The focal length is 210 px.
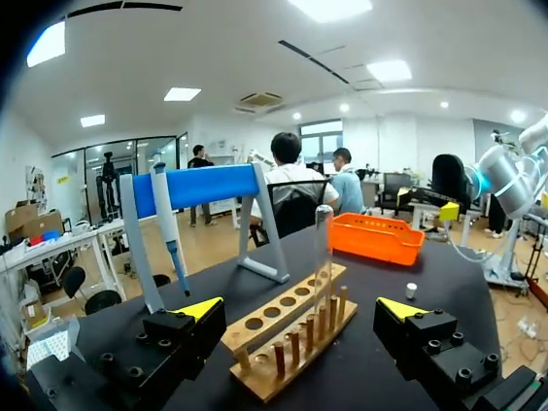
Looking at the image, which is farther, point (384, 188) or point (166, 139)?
point (166, 139)

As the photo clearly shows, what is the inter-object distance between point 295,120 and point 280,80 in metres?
2.78

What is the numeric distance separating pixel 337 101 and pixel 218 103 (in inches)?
101.93

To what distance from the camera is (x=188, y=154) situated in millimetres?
4676

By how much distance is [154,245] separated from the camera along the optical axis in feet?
10.01

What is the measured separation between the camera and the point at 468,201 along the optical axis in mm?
247

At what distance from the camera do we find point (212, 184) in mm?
372

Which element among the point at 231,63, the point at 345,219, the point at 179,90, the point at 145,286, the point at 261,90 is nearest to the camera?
the point at 145,286

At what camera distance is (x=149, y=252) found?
2737mm

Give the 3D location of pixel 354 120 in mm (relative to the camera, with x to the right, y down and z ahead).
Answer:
(2135, -2400, 5084)

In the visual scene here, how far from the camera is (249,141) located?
17.816ft

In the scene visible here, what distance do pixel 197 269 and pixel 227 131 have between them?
12.613ft

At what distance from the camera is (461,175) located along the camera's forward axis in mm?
268

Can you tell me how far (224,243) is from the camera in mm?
3012

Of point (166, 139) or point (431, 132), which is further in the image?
point (166, 139)

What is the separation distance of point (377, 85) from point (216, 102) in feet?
10.63

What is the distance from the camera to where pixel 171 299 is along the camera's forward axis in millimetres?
387

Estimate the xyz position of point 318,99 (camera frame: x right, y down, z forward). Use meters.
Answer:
(0.887, -2.330, 4.006)

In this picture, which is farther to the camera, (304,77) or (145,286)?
(304,77)

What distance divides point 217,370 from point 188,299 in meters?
0.21

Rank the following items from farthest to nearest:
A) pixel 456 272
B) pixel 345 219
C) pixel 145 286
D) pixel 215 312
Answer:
pixel 345 219, pixel 456 272, pixel 145 286, pixel 215 312

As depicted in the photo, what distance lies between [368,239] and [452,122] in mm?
5201

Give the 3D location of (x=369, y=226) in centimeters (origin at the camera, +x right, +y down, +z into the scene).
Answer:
(32.7, 7.0, 65.2)
